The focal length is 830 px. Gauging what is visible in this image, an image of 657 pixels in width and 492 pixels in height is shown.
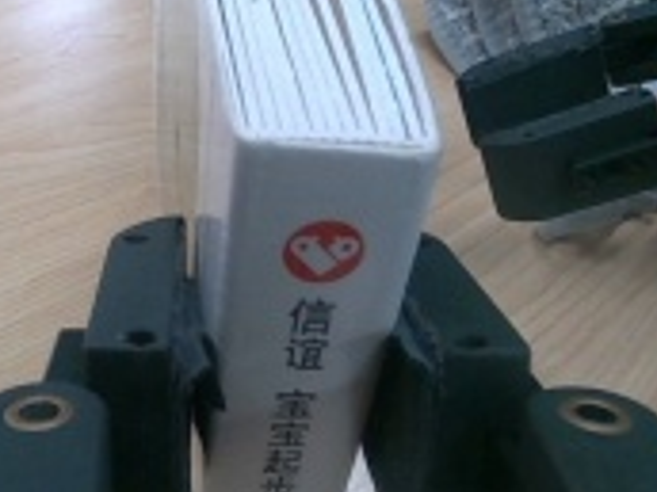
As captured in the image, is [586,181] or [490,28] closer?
[586,181]

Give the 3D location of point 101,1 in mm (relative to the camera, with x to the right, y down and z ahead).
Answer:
(-105, -112, 376)

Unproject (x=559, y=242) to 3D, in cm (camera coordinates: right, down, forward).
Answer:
(7.3, -0.1, 27.9)

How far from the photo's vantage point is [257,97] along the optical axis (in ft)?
0.227

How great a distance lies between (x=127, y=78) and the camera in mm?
324

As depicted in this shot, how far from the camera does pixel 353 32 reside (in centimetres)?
7.7

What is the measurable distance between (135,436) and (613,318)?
0.663 feet

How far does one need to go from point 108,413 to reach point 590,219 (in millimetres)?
225

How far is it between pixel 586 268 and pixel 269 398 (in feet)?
0.669

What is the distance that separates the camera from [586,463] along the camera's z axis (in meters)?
0.068

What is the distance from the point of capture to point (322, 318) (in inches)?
3.16

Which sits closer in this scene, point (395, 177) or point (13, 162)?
point (395, 177)

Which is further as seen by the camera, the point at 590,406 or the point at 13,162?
the point at 13,162

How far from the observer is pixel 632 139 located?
20.3 centimetres

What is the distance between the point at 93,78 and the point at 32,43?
0.128 ft

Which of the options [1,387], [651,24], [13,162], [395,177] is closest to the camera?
[395,177]

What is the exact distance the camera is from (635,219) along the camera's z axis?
0.971ft

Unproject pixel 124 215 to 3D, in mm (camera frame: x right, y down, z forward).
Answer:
(-64, -10, 255)

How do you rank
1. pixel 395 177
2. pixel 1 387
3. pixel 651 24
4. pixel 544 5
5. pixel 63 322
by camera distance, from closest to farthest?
1. pixel 395 177
2. pixel 1 387
3. pixel 63 322
4. pixel 651 24
5. pixel 544 5

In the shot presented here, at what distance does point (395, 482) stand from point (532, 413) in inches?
0.66

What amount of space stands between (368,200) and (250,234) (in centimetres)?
1.1

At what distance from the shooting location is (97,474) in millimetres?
63

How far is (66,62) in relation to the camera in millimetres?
327
